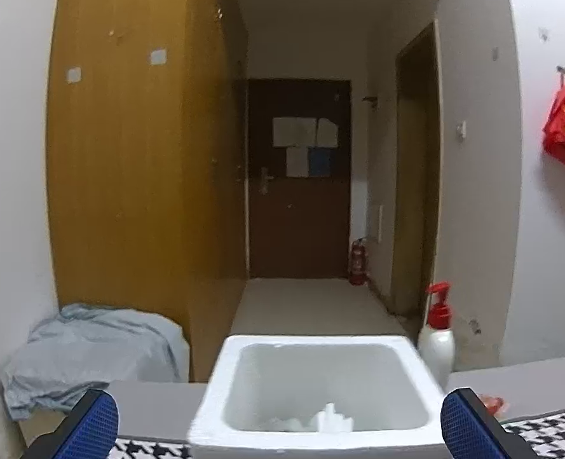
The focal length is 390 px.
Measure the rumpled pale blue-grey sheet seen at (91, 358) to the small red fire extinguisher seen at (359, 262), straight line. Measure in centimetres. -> 304.5cm
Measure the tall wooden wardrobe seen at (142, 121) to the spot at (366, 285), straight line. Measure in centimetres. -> 293.9cm
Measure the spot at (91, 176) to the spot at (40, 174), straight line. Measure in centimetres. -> 22.3cm
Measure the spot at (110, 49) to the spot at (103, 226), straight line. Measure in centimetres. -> 70.2cm
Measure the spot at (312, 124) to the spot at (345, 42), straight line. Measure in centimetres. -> 96.8cm
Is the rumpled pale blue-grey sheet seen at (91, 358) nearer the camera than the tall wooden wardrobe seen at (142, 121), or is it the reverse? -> the rumpled pale blue-grey sheet
